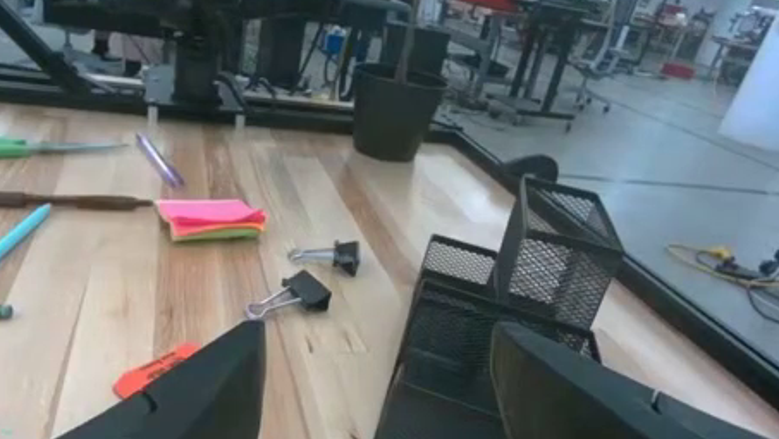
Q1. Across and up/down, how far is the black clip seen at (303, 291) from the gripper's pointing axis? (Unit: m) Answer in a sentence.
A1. The alignment correction needed for the black clip seen at (303, 291) in the end effector's frame is 0.027 m left and 0.108 m down.

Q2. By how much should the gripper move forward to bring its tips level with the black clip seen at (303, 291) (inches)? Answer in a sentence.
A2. The forward offset of the black clip seen at (303, 291) from the gripper's fingertips along the gripper's pointing direction is 10.0 in.

